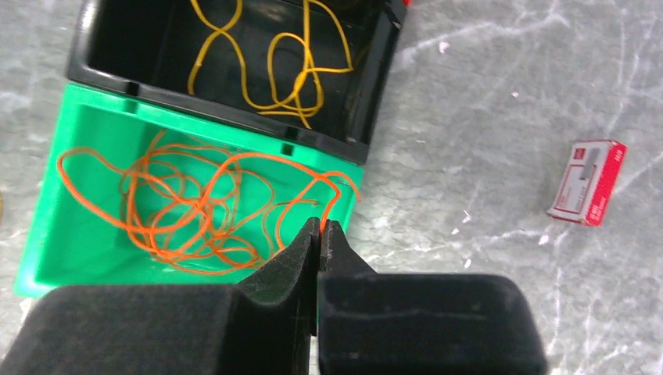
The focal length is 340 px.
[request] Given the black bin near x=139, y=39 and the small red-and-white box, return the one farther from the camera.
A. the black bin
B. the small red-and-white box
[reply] B. the small red-and-white box
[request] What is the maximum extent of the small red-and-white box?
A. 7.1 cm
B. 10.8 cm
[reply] A. 7.1 cm
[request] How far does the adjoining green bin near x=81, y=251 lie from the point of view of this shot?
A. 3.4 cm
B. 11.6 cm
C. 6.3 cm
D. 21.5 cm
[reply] D. 21.5 cm
